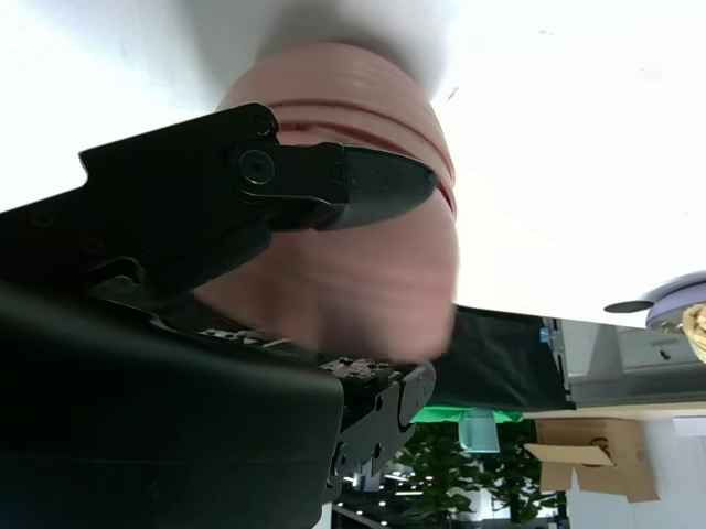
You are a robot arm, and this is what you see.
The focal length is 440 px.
What is the distance between point [416, 54] and point [192, 42], measured point to point?
[A] 0.207 m [B] 0.107 m
[B] 0.107 m
How far is point [451, 418] away from point [10, 148]?
[A] 0.923 m [B] 0.570 m [C] 1.493 m [D] 2.415 m
[A] 0.923 m
I'd like to know how much farther point [551, 456] is than point [491, 227] from where the camera is.
[A] 1.379 m [B] 3.183 m [C] 4.836 m [D] 2.095 m
[A] 1.379 m
What distance is there between point [552, 152] and point [491, 227]?
[A] 0.046 m [B] 0.071 m [C] 0.110 m
[C] 0.110 m
Depth of point [451, 418] from the viewer?
[A] 4.692 m [B] 0.976 m [C] 0.445 m [D] 2.140 m
[B] 0.976 m
How much extra depth does point [10, 148] have over point [416, 54]?
[A] 0.124 m [B] 0.074 m
[B] 0.074 m
